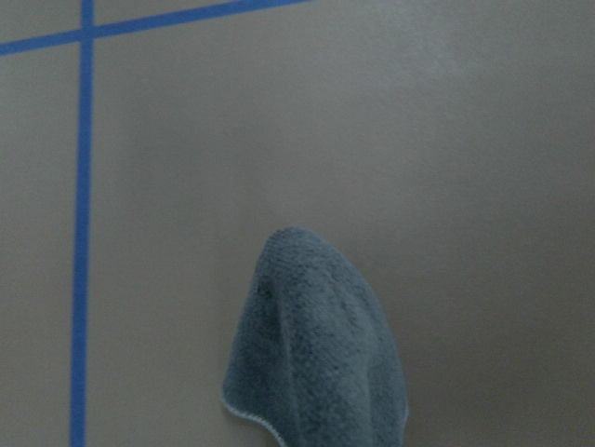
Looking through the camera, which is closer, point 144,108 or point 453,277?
point 453,277

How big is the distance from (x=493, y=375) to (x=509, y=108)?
0.516 ft

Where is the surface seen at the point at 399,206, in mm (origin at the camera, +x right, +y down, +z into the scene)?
(61, -10, 259)

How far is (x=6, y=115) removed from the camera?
0.304 metres

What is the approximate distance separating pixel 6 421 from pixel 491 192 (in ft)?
1.071

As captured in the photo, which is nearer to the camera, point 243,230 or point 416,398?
point 416,398

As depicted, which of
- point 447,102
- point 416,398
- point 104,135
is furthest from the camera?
point 104,135

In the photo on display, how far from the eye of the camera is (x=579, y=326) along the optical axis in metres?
0.236

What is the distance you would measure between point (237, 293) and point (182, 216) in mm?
61

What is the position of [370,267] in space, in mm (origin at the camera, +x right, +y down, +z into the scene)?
(43, 27, 255)

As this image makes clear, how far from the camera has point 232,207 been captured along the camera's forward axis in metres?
0.271

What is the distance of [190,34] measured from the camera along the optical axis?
0.298m

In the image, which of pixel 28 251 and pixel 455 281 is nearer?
pixel 455 281

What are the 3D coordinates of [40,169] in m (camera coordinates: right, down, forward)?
(-0.176, -0.036, 0.293)

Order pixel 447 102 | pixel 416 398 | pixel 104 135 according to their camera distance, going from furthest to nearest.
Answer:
pixel 104 135
pixel 447 102
pixel 416 398

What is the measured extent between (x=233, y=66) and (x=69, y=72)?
0.394 feet

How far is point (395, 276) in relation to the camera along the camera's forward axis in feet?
0.828

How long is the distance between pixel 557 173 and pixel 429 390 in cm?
14.6

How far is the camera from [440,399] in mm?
238

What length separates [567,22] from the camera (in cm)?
26.7

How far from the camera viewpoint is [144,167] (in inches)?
11.17

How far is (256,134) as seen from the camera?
278mm

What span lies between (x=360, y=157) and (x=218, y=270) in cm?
11.2
